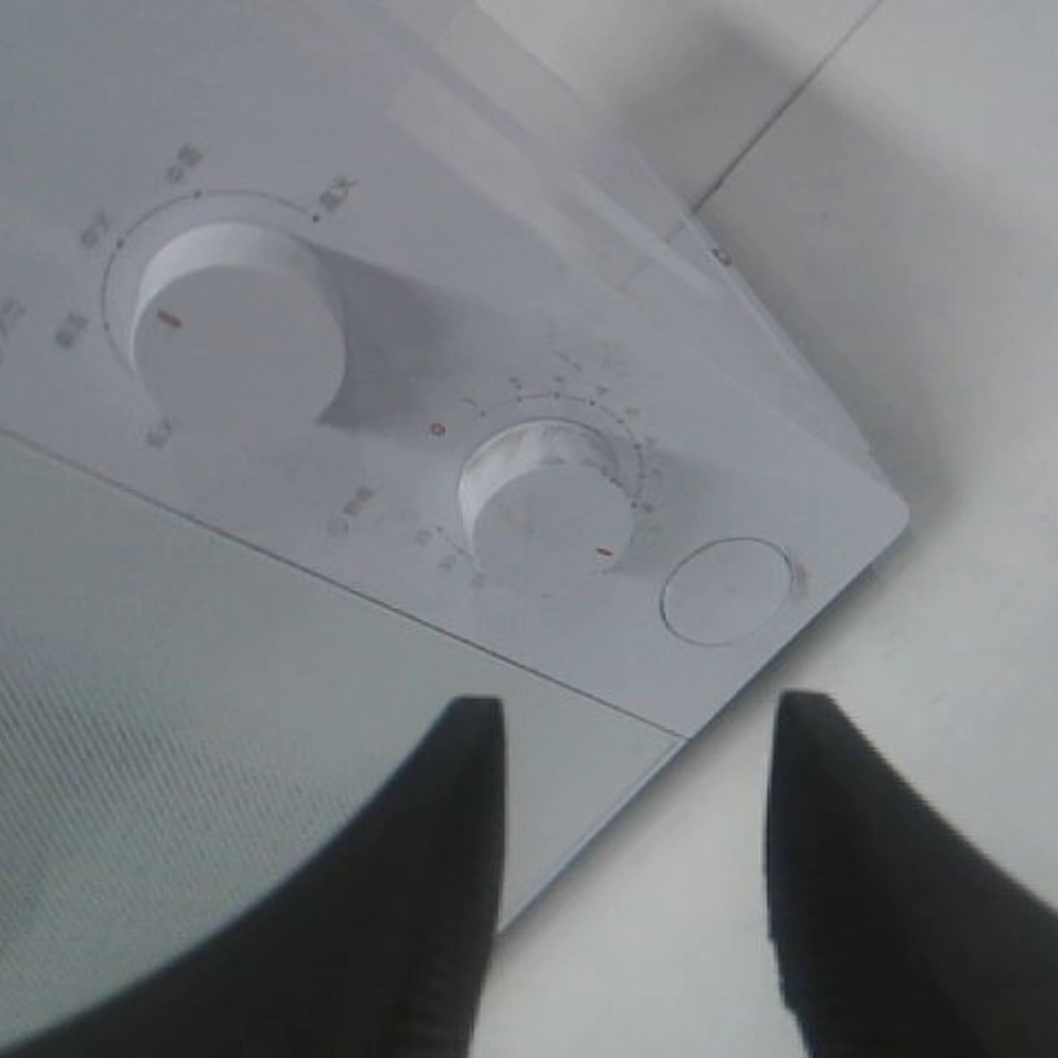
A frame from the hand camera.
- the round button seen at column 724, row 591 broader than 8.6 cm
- no
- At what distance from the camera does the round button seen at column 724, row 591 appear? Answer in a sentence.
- In this image, the depth of the round button seen at column 724, row 591 is roughly 0.285 m.
